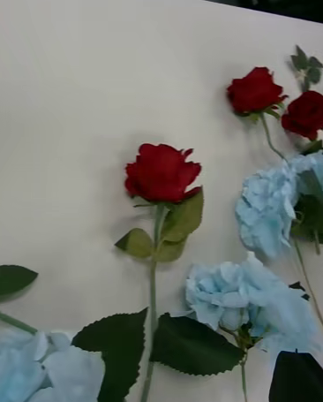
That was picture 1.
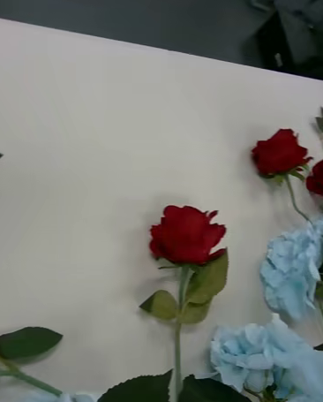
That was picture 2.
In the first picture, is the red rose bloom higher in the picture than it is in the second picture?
Yes
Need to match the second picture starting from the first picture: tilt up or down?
Up
